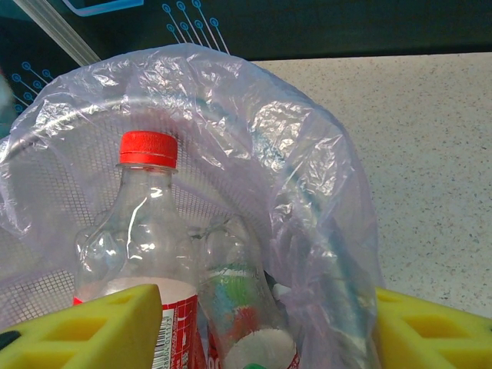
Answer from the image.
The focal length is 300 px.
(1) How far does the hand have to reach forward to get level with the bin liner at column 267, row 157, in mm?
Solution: 20 mm
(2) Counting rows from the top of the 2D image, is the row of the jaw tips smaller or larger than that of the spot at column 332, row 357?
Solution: Smaller
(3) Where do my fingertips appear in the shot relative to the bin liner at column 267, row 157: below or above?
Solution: Below
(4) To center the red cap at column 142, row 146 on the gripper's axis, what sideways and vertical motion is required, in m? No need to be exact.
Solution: Left: 0.06 m, up: 0.02 m
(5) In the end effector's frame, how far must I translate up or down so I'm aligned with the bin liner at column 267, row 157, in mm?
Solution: Up: 39 mm
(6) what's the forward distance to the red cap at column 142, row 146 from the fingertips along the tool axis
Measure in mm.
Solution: 81 mm
